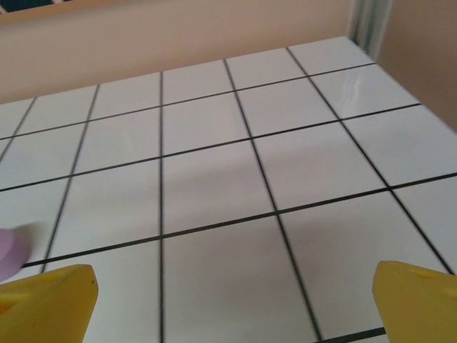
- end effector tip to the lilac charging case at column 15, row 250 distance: 0.224m
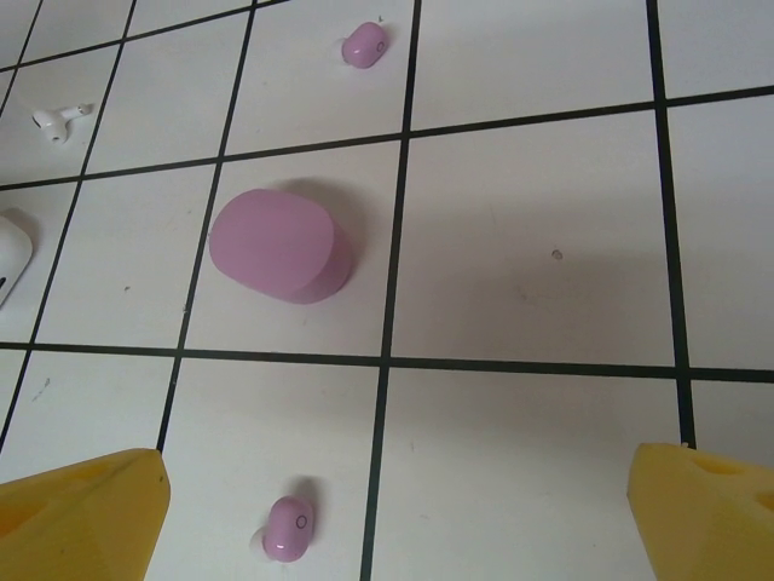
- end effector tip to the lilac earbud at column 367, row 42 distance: 0.199m
